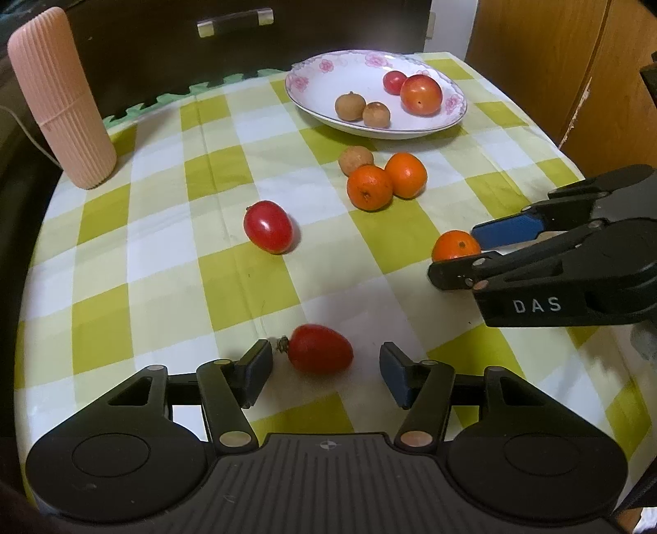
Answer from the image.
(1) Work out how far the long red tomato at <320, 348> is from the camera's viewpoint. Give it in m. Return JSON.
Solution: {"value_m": 0.144}
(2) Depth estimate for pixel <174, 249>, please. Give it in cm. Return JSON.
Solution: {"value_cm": 20.2}
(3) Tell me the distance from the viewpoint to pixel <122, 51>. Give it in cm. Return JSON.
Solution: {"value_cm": 23.5}
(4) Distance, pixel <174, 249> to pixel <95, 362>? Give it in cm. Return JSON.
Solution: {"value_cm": 9.9}
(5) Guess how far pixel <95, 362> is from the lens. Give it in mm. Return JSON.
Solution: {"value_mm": 156}
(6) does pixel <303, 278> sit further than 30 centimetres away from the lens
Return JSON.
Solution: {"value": false}
